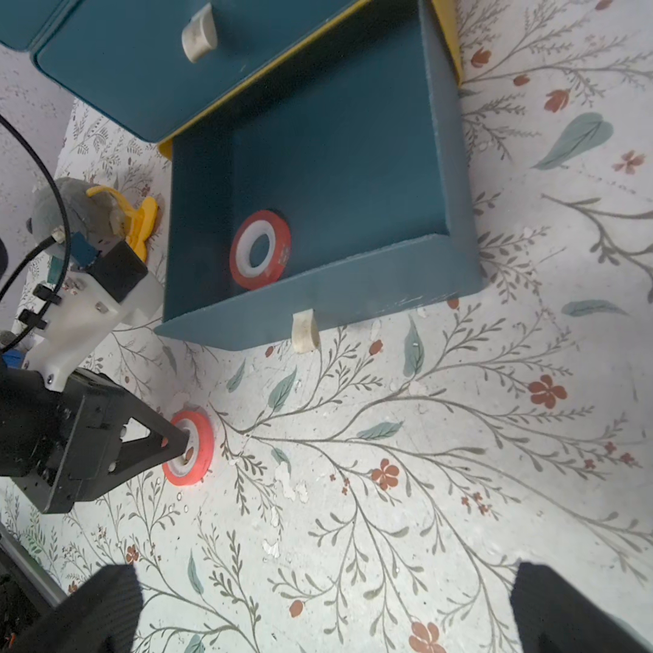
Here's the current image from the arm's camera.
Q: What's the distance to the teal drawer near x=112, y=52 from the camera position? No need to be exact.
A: 208 millimeters.
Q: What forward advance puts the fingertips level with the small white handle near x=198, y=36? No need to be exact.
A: 161 millimeters.
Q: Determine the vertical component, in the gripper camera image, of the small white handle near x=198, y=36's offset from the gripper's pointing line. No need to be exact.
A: Up 126 millimeters.
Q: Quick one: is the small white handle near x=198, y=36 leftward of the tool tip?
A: Yes.
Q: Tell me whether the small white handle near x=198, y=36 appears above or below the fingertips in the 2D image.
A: Above.
